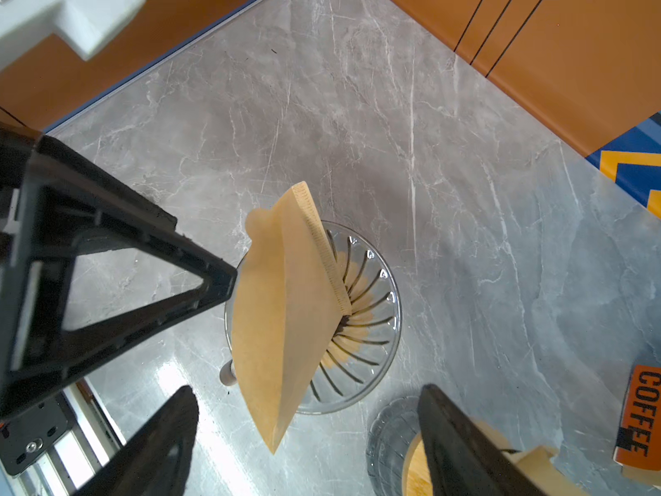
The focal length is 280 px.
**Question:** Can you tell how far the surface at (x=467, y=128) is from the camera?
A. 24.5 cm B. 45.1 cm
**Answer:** B. 45.1 cm

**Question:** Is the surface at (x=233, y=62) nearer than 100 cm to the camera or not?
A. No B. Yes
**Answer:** B. Yes

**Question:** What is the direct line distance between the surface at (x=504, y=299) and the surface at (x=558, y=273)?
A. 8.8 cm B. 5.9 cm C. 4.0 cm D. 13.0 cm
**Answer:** A. 8.8 cm

